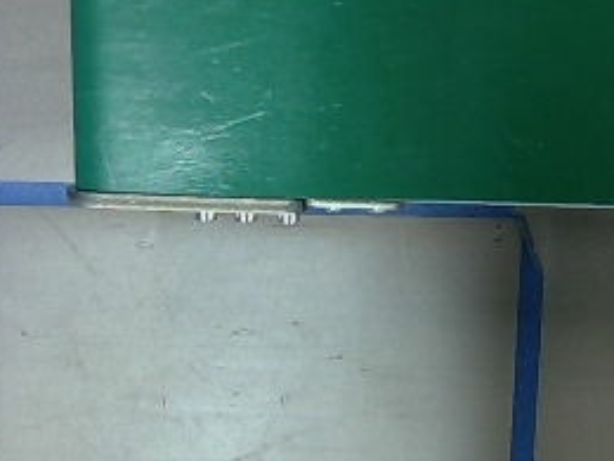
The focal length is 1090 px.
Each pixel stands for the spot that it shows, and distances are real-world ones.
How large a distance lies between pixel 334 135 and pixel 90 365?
16.3 centimetres

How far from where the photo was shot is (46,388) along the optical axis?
18.57 inches

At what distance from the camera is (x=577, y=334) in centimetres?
44.2

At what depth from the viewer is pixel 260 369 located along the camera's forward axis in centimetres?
46.0

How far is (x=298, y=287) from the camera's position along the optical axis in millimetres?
453

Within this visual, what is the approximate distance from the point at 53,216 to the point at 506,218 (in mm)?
184

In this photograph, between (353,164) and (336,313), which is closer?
(353,164)

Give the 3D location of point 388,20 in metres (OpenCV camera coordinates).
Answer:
(0.027, -0.070, 0.366)

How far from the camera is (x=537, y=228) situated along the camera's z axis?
1.435 feet

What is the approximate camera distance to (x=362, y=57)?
0.368 meters

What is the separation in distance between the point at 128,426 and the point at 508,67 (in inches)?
8.82

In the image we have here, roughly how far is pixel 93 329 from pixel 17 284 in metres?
0.035

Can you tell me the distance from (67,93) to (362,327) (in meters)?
0.150

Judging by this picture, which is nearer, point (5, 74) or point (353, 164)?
point (353, 164)

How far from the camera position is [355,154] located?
37.2 cm

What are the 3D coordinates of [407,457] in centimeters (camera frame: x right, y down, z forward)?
(4.2, 9.6, 45.9)

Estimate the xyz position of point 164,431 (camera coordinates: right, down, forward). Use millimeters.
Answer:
(-59, 84, 469)

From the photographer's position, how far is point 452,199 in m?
0.369

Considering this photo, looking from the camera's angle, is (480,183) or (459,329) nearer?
(480,183)

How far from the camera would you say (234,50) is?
373 mm

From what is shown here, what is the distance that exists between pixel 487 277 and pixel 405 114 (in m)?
0.103
